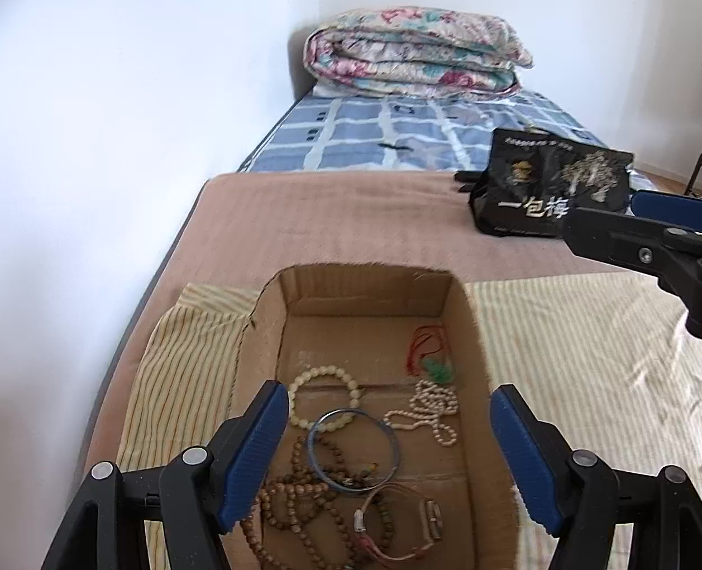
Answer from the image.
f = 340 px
Query: Of the box at pixel (x=461, y=304) and the brown beads at pixel (x=296, y=527), is the latter farther from the camera?
(A) No
(B) Yes
Result: (A)
Query: Could you estimate how far the spot at (x=644, y=442) is from the camera?
(A) 384 millimetres
(B) 208 millimetres
Result: (B)
Query: Need depth of the spot at (x=149, y=280) from the camera.
(A) 403 millimetres
(B) 604 millimetres
Result: (A)
Query: How far into the scene is the spot at (x=283, y=158), counting from the camera?
(A) 1522 millimetres
(B) 669 millimetres
(C) 1009 millimetres
(D) 2294 millimetres
Result: (B)
Query: Which one is closer to the lens, the spot at (x=170, y=166) or the spot at (x=641, y=339), in this image?
(A) the spot at (x=170, y=166)
(B) the spot at (x=641, y=339)
Result: (B)
Query: The spot at (x=100, y=190) further away than the spot at (x=230, y=272)?
(A) No
(B) Yes
Result: (A)
Query: How far off is the box at pixel (x=461, y=304) from the brown beads at pixel (x=296, y=527)?
(A) 219 millimetres
(B) 363 millimetres
(C) 601 millimetres
(D) 132 millimetres
Result: (A)
Query: How distant is the spot at (x=283, y=158) from the spot at (x=230, y=272)?
(A) 364 millimetres
(B) 173 millimetres
Result: (A)
